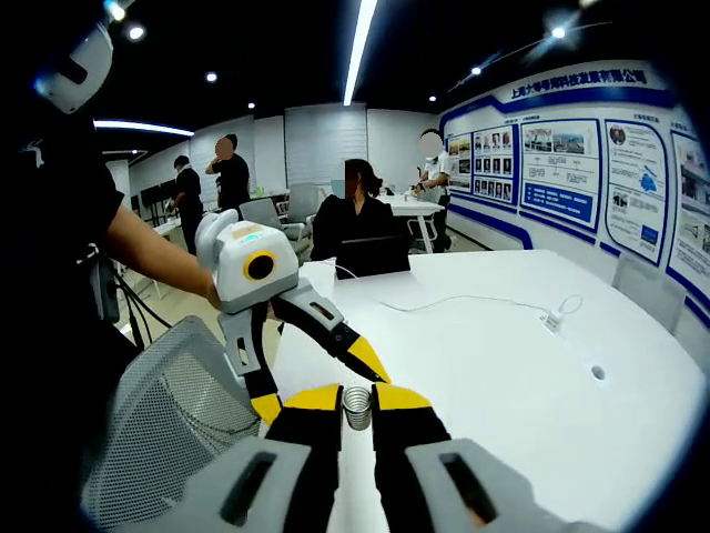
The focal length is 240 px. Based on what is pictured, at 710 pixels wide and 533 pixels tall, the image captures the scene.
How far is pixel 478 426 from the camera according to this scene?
9.21 inches

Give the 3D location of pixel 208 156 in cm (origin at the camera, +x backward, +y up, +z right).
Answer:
(-386.9, 262.2, -333.4)

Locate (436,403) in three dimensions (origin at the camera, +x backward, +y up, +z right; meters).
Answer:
(-0.284, -0.183, 0.110)

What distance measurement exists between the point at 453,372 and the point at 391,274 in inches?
15.90

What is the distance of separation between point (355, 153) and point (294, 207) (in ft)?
6.706

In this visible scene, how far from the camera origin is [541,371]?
0.960ft

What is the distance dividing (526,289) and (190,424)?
32.10 inches

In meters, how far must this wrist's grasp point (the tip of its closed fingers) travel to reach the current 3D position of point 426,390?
0.235

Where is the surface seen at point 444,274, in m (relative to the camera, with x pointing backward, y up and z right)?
(-0.686, 0.000, 0.262)

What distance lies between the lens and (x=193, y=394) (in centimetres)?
21.2

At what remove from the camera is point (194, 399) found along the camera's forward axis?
210mm

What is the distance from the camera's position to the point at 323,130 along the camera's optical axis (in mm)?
3977

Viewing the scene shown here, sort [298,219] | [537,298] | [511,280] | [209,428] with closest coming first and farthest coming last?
[209,428] < [537,298] < [511,280] < [298,219]

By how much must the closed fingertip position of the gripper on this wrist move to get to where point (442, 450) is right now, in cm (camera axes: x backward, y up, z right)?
(7.7, 1.3, 1.9)

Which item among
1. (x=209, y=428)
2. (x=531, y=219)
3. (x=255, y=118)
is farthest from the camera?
(x=255, y=118)

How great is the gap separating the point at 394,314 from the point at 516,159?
2929 mm

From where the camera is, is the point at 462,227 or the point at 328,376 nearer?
the point at 328,376

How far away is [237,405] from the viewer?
0.900ft

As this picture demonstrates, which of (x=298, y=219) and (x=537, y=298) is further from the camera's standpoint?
(x=298, y=219)

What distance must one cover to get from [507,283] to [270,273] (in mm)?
672

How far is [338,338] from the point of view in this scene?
19.2 centimetres

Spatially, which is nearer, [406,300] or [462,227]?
[406,300]

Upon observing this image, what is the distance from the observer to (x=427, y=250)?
2.271m

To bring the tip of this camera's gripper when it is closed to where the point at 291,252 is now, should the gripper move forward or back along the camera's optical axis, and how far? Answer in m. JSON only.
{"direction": "forward", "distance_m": 0.065}

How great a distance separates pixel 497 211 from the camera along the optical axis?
2830mm

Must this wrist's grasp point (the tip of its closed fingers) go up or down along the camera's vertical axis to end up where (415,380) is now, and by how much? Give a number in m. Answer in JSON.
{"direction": "down", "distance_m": 0.102}

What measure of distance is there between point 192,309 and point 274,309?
7.791ft
